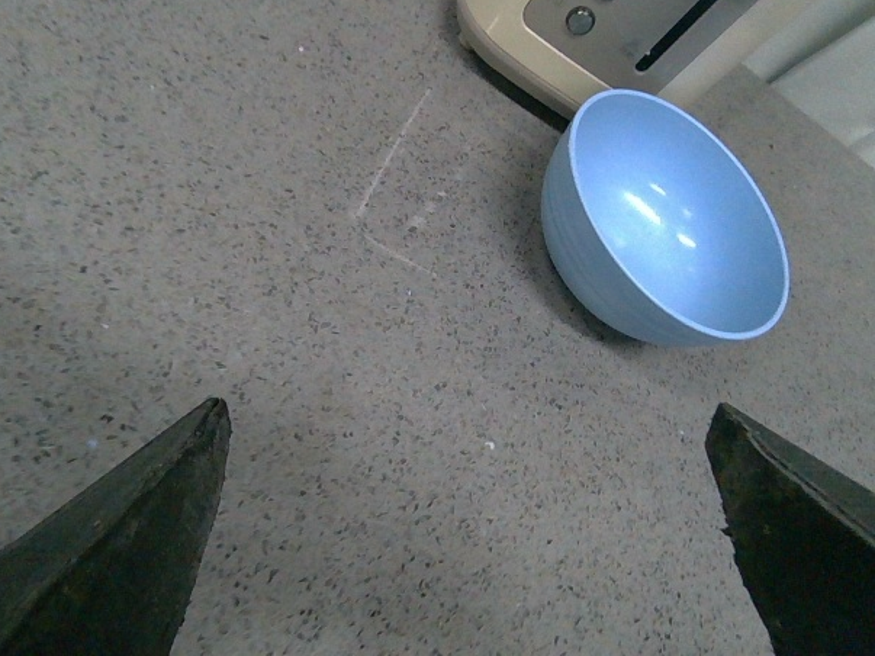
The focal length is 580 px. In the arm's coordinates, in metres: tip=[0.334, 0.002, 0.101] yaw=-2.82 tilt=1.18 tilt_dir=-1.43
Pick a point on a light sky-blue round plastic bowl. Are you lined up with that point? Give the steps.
Light sky-blue round plastic bowl: at (660, 228)
Spot straight below the gripper: (292, 557)
Offset right in the picture ≈ 0.180 m
Offset up in the picture ≈ 0.188 m
Picture right, in the arm's axes = (cos(yaw), sin(yaw)) = (cos(-2.82), sin(-2.82)) = (-0.949, -0.316)
Picture up, in the arm's axes = (-sin(yaw), cos(yaw)) = (0.316, -0.949)
Move = offset right × picture right + offset up × picture up = 0.180 × (-0.949, -0.316) + 0.188 × (0.316, -0.949) = (-0.111, -0.235) m
Goal = tip + move = (0.334, 0.002) + (-0.111, -0.235) = (0.223, -0.233) m
Distance to move = √((-0.111)² + (-0.235)²) = 0.260 m
Lined up (within 0.02 m)? 0.260 ≥ 0.02, so no
